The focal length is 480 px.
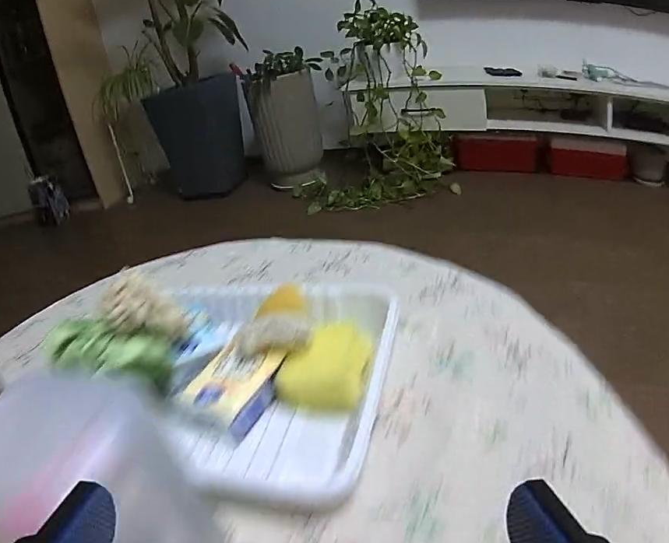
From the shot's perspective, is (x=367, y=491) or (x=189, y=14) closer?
(x=367, y=491)

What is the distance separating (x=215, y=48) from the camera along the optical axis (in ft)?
6.535

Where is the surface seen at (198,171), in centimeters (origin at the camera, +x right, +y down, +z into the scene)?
(-59.3, -45.9, 204.4)

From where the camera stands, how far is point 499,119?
1730 millimetres

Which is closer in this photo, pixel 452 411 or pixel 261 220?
pixel 452 411

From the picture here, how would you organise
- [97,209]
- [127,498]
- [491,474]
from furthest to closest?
[97,209], [491,474], [127,498]

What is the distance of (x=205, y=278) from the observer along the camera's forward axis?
0.508 meters

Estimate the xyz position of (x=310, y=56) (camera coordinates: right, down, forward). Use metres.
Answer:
(-0.094, -0.952, 1.949)

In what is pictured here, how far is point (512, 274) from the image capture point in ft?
4.122

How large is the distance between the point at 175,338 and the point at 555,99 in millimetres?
1921

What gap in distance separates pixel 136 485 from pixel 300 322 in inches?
7.28

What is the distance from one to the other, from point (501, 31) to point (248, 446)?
77.58 inches

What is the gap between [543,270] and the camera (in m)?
1.252

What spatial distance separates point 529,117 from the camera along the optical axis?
1729mm

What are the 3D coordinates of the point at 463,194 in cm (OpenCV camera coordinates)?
(47.5, -29.3, 172.1)

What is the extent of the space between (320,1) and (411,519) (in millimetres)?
2069

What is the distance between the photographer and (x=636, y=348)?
0.946 m

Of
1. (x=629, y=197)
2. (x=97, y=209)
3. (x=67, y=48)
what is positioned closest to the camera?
(x=629, y=197)

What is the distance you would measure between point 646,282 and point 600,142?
0.783 meters

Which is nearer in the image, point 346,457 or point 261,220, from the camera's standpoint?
point 346,457

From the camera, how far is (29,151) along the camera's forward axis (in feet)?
7.675

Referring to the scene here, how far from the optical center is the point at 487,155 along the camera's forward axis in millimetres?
1840

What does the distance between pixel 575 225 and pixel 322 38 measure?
1275mm
